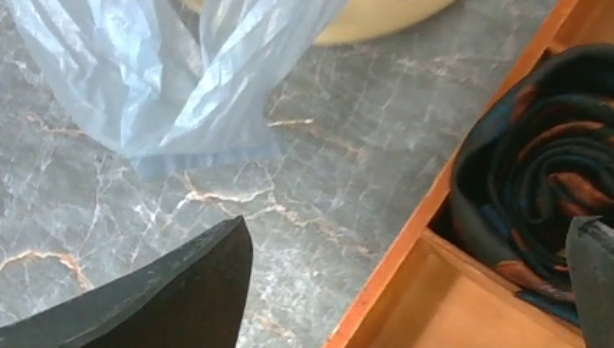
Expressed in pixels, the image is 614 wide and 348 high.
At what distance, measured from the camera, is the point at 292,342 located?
0.268 m

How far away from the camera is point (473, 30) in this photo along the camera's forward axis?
0.921 feet

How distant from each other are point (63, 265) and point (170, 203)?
0.057 m

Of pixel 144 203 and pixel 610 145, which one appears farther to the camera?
pixel 144 203

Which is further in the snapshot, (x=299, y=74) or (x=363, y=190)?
(x=299, y=74)

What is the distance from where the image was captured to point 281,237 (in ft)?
0.925

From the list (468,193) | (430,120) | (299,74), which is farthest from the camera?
(299,74)

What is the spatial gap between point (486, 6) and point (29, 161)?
0.769ft

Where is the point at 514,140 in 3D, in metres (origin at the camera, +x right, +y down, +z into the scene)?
(0.072, -0.012, 0.208)

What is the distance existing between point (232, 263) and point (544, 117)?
13.0 centimetres

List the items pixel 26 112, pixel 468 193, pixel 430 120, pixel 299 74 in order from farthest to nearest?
1. pixel 26 112
2. pixel 299 74
3. pixel 430 120
4. pixel 468 193

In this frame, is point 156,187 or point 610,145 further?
point 156,187

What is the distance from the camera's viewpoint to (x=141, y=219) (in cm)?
30.4

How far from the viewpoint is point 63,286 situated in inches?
12.07

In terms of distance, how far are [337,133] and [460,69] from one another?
6.4 centimetres

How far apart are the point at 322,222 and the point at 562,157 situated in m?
0.109

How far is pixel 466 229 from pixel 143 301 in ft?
0.413

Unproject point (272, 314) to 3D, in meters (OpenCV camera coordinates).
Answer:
(-0.013, 0.060, 0.274)

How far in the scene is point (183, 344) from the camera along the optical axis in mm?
111

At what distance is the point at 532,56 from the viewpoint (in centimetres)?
22.2

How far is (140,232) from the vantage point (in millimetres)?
302

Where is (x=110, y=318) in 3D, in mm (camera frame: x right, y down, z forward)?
(-27, 20, 92)

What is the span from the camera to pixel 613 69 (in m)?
0.194
